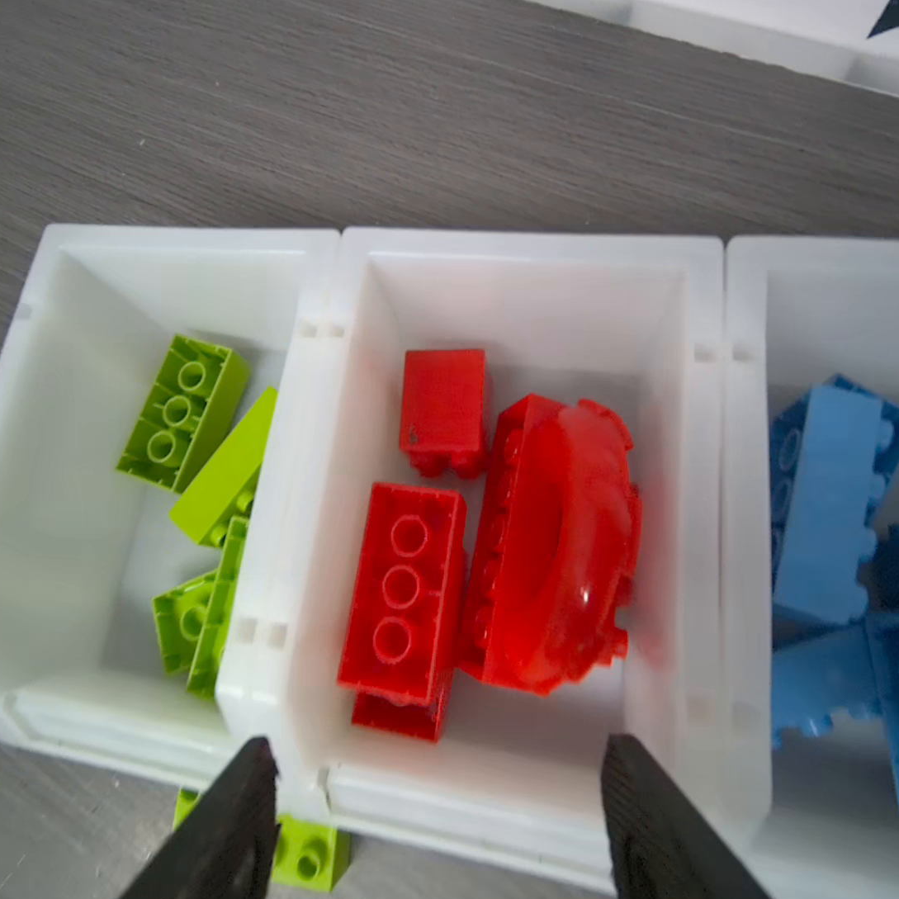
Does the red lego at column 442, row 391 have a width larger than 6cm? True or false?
false
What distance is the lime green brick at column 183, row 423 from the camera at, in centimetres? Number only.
24.1
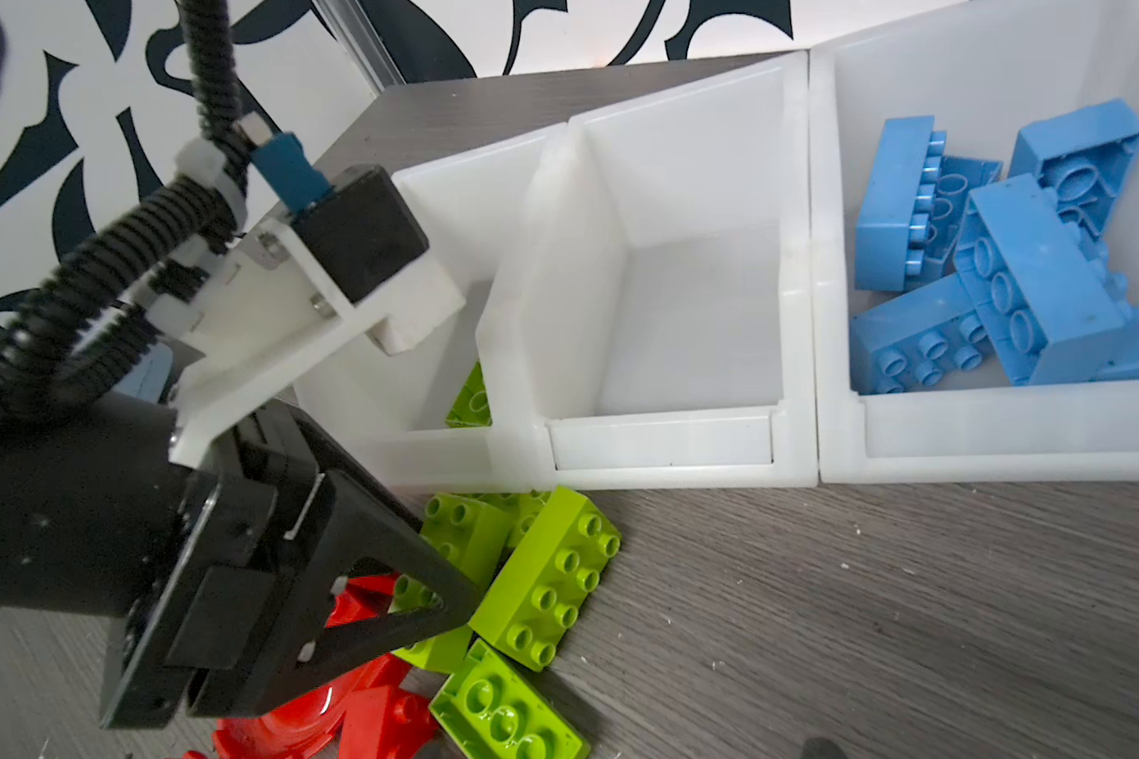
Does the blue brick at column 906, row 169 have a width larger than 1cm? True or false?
true
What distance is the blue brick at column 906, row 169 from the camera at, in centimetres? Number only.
21.6
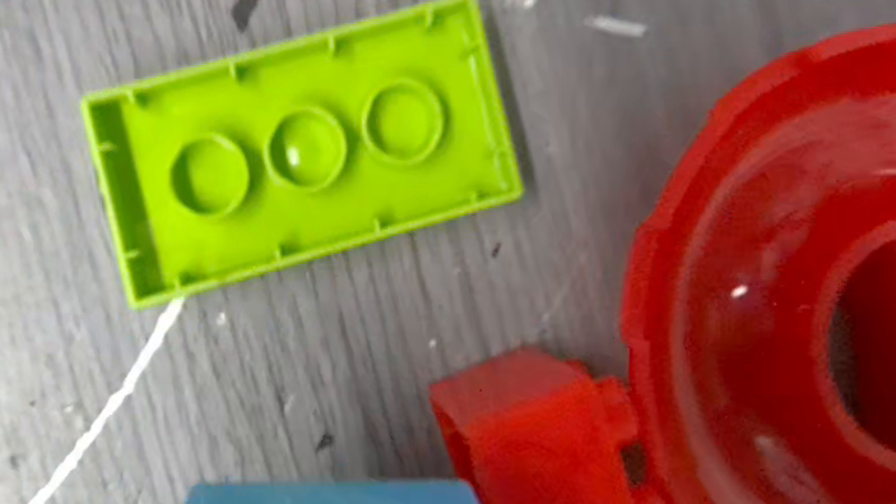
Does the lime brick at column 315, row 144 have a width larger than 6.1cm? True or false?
false
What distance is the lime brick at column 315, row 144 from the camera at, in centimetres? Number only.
14.0
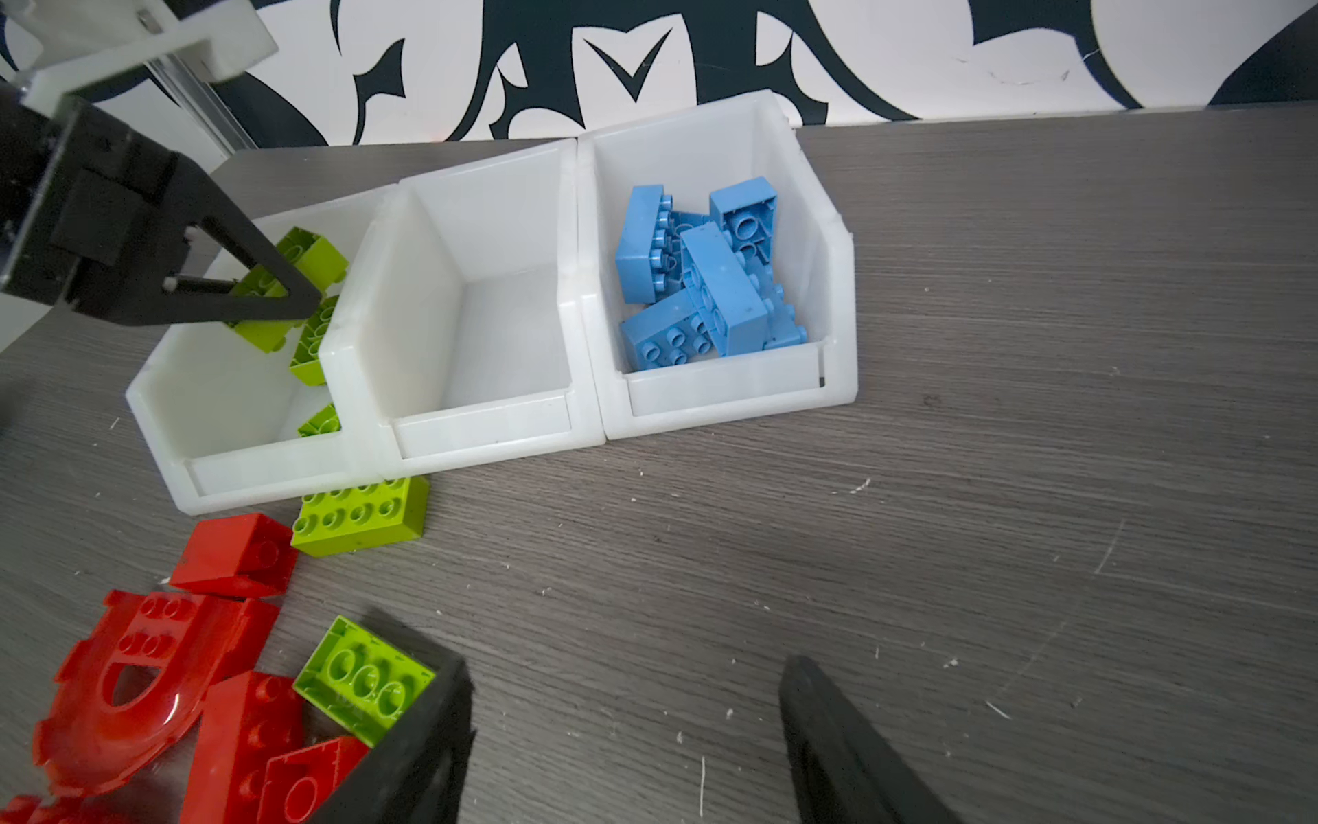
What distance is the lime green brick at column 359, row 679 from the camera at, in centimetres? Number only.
20.5
